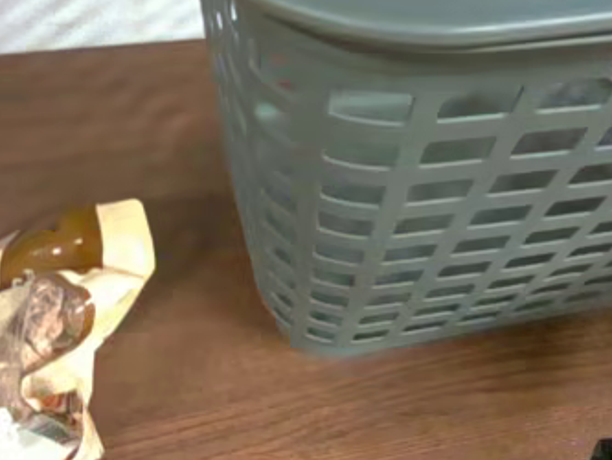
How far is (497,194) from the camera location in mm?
250

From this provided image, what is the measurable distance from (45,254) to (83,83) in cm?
22.9

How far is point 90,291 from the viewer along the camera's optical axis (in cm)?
35.0

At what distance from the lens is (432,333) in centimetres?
39.2

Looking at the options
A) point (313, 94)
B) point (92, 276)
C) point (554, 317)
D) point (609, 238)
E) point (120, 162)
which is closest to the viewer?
point (313, 94)

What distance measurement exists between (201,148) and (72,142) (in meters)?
0.107

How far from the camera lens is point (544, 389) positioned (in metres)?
0.393

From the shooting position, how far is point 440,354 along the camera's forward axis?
1.318 feet

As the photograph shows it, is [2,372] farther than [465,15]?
Yes

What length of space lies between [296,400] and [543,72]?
0.255 meters

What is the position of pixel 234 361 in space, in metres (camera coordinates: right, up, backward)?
(-0.047, -0.086, -0.385)

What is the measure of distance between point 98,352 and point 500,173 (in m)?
0.274

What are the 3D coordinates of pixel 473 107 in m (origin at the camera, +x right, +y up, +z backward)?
(0.058, 0.042, -0.211)

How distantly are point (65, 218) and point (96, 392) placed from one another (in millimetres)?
115

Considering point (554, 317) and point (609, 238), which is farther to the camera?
point (554, 317)

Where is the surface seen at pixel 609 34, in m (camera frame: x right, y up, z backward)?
(0.080, 0.052, -0.162)

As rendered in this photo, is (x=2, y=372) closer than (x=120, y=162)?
Yes

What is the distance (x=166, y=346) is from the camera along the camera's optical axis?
15.25 inches

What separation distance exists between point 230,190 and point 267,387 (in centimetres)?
17.1

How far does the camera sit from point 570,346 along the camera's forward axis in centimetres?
41.6

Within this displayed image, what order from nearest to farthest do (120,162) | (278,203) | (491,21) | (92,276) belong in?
(491,21) → (278,203) → (92,276) → (120,162)

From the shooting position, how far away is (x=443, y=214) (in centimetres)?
25.4

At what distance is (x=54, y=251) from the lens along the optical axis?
1.231 feet
